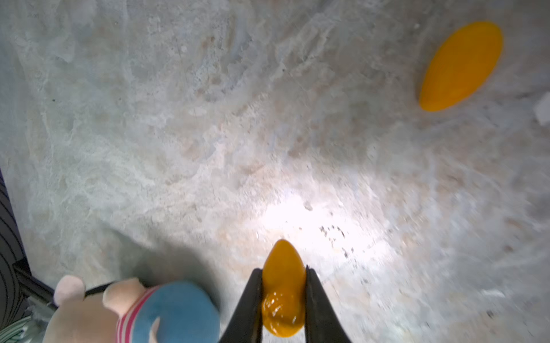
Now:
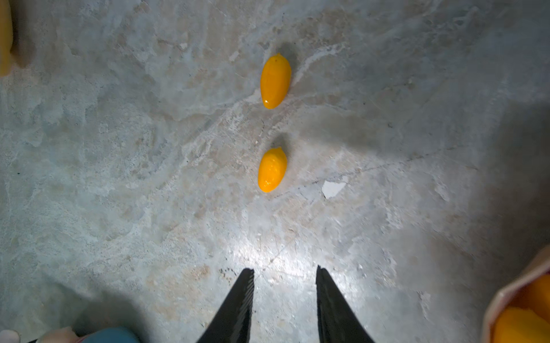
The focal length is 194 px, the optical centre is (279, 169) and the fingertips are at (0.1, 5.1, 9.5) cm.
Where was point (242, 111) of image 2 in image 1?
out of view
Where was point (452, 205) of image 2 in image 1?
out of view
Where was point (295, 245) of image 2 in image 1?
[453, 199]
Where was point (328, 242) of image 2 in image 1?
[518, 197]
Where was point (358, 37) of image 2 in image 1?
out of view
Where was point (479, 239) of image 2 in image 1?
out of view
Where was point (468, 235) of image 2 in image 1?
out of view
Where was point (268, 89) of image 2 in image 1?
out of view
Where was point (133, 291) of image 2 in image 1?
[201, 244]
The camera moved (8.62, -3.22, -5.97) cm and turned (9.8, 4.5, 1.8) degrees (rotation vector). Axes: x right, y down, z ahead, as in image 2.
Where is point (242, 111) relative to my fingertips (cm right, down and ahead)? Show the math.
Same point in image 1: out of view, so can't triangulate
Depth ≈ 18.2 cm
Right of the camera ≈ -3.5 cm
Down from the camera ≈ -5.1 cm
From the fingertips = (right, down, depth) - fingertips = (-3.5, -5.1, 18.2) - (0.1, 5.1, 9.5) = (-3.6, -10.2, 8.7) cm
Between the fingers? no
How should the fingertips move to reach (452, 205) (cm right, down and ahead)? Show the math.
Same point in image 1: out of view, so can't triangulate
Depth ≈ 15.4 cm
Right of the camera ≈ 13.8 cm
Down from the camera ≈ 2.7 cm
From the fingertips = (right, down, depth) - fingertips = (13.8, 2.7, 15.4) - (0.1, 5.1, 9.5) = (13.7, -2.4, 5.9) cm
Between the fingers? no
